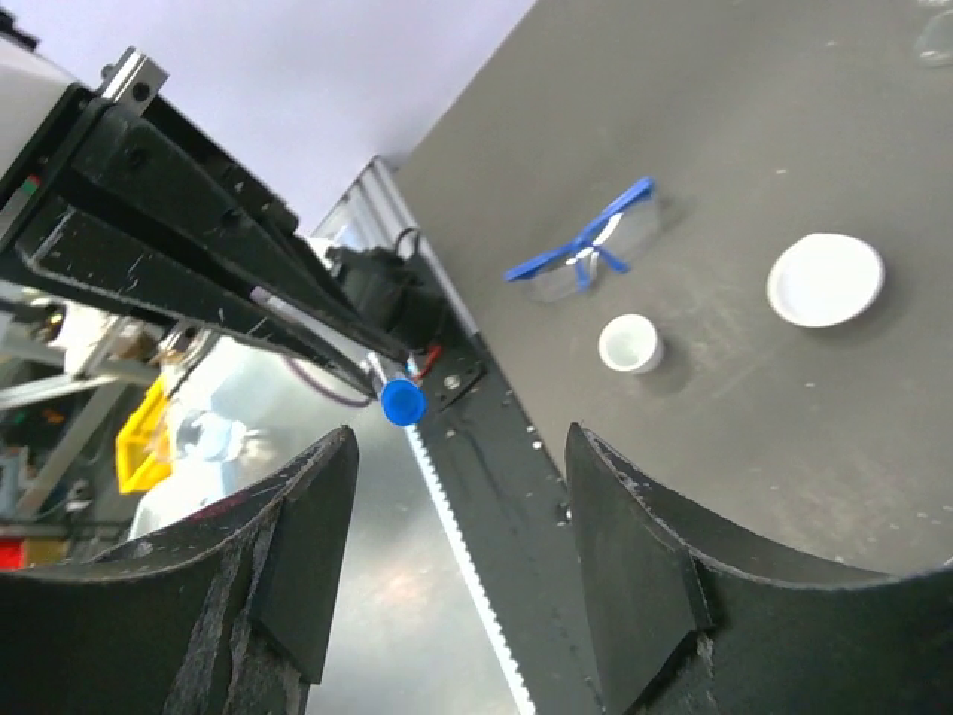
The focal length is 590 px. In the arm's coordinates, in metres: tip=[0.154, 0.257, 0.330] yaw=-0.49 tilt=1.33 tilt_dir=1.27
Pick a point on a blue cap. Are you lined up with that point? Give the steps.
Blue cap: pixel (402, 398)
Going straight down, the gripper lands at: (767, 540)
Gap right in the picture ≈ -0.030 m
Gap up in the picture ≈ 0.020 m
Picture right, in the arm's axes = (cos(yaw), sin(yaw)) = (cos(-0.49), sin(-0.49)) = (0.882, -0.471)
Picture up, in the arm's axes = (-sin(yaw), cos(yaw)) = (0.471, 0.882)
Move = gap right × picture right + gap up × picture up = -0.030 × (0.882, -0.471) + 0.020 × (0.471, 0.882) = (-0.017, 0.032) m
New position = tip + move = (0.154, 0.257) + (-0.017, 0.032) = (0.137, 0.289) m
Distance to move = √((-0.017)² + 0.032²) = 0.036 m
Lined up (within 0.02 m)? 0.036 ≥ 0.02, so no
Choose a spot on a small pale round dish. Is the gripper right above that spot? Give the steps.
Small pale round dish: pixel (825, 279)
Going straight down, the gripper lands at: (767, 540)
Gap right in the picture ≈ 0.071 m
Gap up in the picture ≈ 0.162 m
Picture right, in the arm's axes = (cos(yaw), sin(yaw)) = (cos(-0.49), sin(-0.49)) = (0.882, -0.471)
Picture up, in the arm's axes = (-sin(yaw), cos(yaw)) = (0.471, 0.882)
Move = gap right × picture right + gap up × picture up = 0.071 × (0.882, -0.471) + 0.162 × (0.471, 0.882) = (0.139, 0.109) m
New position = tip + move = (0.154, 0.257) + (0.139, 0.109) = (0.293, 0.366) m
Distance to move = √(0.139² + 0.109²) = 0.177 m
Lined up (within 0.02 m)? 0.177 ≥ 0.02, so no
